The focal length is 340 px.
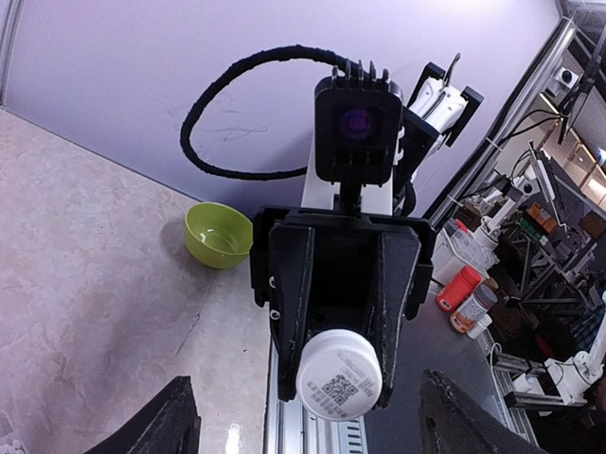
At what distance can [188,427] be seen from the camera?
0.09 metres

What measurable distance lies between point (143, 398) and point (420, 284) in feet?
0.90

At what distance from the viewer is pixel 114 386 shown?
0.26 m

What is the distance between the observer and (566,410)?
576mm

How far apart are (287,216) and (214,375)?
0.25 metres

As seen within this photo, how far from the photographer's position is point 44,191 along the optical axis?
38.5 cm

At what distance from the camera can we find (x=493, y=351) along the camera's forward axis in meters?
0.62

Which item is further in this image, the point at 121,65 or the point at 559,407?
the point at 559,407

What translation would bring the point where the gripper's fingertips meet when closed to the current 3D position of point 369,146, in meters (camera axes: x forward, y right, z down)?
(0.047, 0.027, -0.086)

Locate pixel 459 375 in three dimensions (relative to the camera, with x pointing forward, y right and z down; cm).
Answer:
(53.6, 29.0, 27.5)

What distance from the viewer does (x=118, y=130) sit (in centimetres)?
57.6

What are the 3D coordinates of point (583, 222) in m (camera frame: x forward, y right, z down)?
(2.668, 2.952, -0.051)

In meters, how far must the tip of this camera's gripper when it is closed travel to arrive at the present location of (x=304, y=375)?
0.006

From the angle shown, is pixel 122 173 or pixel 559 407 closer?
pixel 122 173

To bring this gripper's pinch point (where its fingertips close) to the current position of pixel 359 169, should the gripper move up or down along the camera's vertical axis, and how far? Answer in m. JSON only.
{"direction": "up", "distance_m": 0.077}

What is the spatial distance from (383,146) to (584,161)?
5312mm

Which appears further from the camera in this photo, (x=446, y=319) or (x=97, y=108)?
(x=446, y=319)

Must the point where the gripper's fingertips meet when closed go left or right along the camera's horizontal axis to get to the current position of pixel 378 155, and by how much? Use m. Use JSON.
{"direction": "right", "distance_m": 0.032}

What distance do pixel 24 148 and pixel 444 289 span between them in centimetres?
88.9

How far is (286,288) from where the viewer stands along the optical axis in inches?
5.39

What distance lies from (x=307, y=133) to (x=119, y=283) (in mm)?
411

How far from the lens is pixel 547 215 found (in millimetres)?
3017

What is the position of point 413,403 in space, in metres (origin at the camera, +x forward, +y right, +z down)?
(0.431, 0.162, 0.260)

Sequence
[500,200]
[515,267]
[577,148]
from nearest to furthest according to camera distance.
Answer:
[500,200], [515,267], [577,148]

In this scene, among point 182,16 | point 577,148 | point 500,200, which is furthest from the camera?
point 577,148

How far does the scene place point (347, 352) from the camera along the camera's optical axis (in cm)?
9.6

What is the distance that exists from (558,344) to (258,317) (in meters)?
2.54
